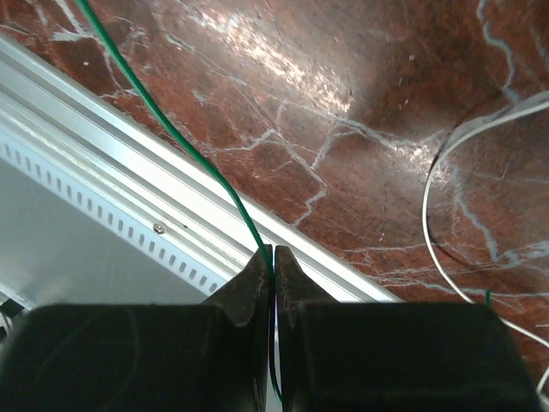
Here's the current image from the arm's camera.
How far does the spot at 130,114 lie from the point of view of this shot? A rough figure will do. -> 22cm
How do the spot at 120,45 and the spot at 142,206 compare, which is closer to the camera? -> the spot at 120,45
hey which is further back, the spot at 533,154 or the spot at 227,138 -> the spot at 227,138
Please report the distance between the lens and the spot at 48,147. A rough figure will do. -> 27cm
